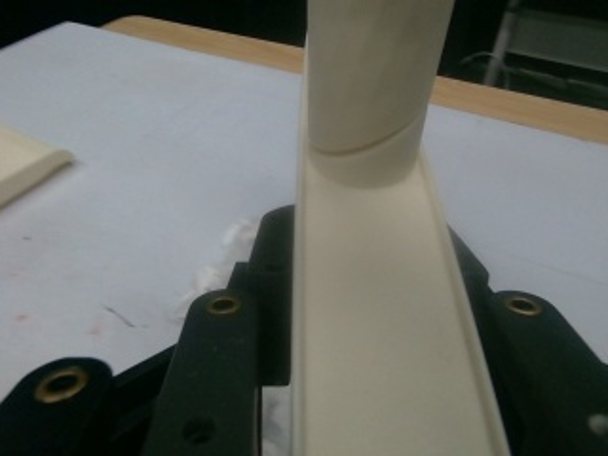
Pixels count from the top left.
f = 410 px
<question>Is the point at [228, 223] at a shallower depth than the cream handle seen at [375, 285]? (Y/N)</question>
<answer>N</answer>
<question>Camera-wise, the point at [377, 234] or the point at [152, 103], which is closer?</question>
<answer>the point at [377, 234]</answer>
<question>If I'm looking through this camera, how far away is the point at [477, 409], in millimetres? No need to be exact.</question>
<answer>61 millimeters</answer>
